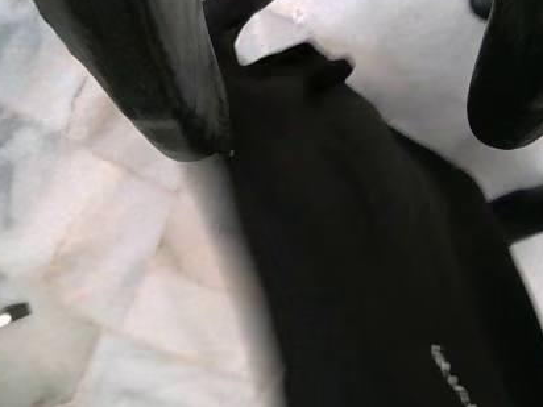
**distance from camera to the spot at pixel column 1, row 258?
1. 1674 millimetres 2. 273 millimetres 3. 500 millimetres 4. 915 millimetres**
4. 915 millimetres

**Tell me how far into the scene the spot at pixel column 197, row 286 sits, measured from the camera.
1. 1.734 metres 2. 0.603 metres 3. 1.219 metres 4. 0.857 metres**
4. 0.857 metres

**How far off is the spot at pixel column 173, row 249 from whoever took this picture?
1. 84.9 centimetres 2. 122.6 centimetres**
1. 84.9 centimetres

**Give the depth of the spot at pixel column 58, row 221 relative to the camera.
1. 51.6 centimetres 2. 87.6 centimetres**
2. 87.6 centimetres

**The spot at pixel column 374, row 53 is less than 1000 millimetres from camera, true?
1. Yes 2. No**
1. Yes

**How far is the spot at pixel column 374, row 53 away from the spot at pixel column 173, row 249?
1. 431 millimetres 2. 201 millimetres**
1. 431 millimetres

